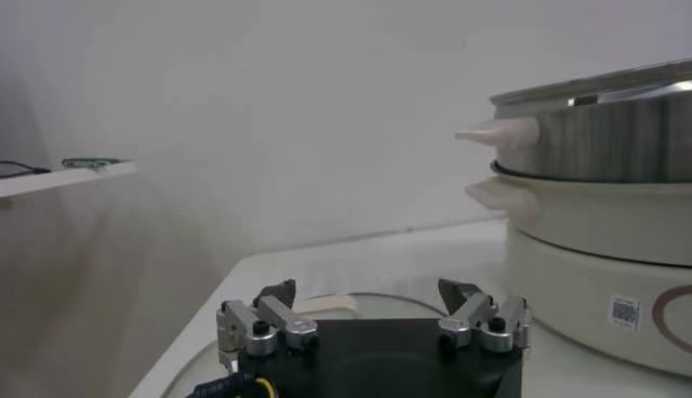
**Of the surface at (292, 39) and the surface at (195, 304), which is a longer way from the camera?**
surface at (195, 304)

**How far is the surface at (88, 369) from me, looking through this camera, in cm? Round it. Digits only.**
74

**i need the depth for the surface at (115, 313)
Use cm. Round it. Digits only.**
72

**Compare the depth of the surface at (233, 120) and the surface at (599, 243); which is closer to the camera?**
surface at (599, 243)

**What is the direct line distance between the surface at (599, 243) and the surface at (195, 304), in cm? Round it. Digits only.**
70

**Quick one: depth of the surface at (433, 96), in cm? Round it. Digits only.**
64

**how far the surface at (115, 313) from the surface at (88, 369)
Use cm. Round it. Digits only.**
15

